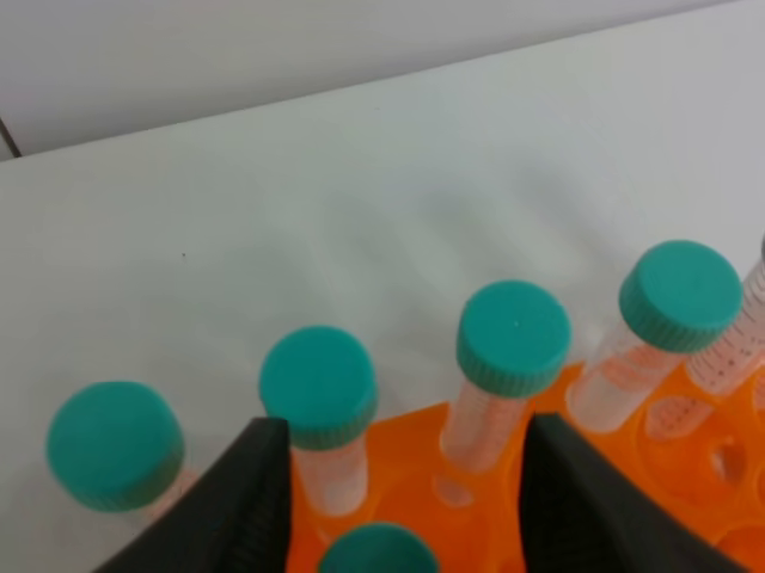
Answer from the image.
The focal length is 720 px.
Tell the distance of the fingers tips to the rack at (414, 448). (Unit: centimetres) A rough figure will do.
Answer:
5 centimetres.
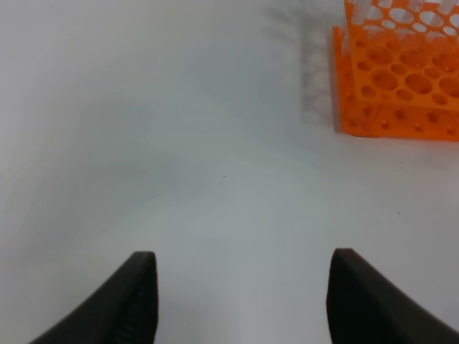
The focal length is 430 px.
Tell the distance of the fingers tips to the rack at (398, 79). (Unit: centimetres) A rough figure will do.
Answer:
38 centimetres.
